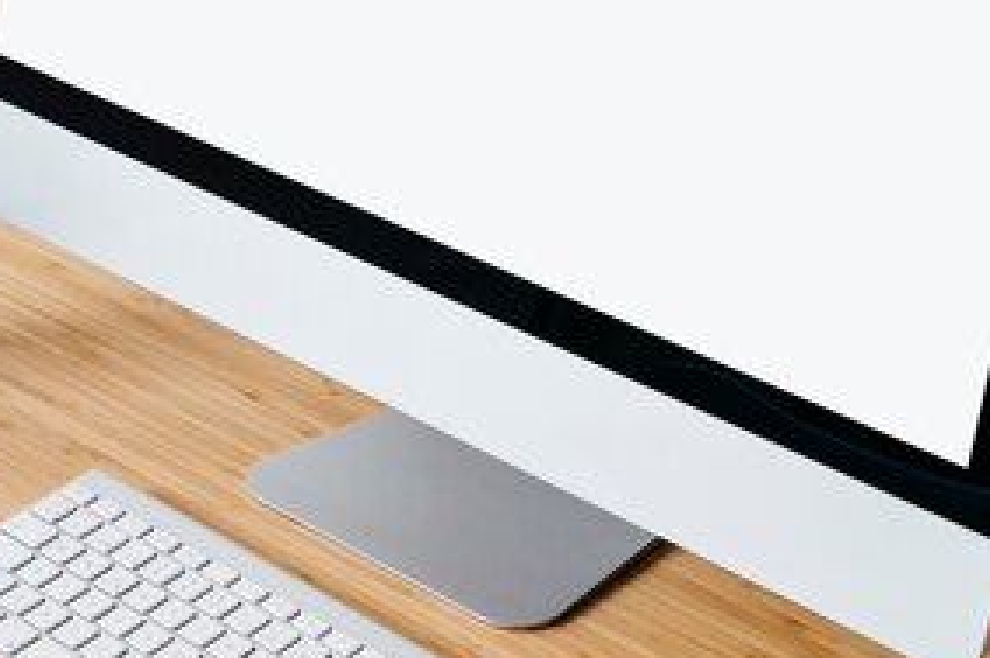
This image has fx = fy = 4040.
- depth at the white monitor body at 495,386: 1.80 meters.
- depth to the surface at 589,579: 1.85 meters.
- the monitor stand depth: 1.89 meters.
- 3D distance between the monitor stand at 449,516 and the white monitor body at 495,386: 0.12 meters.
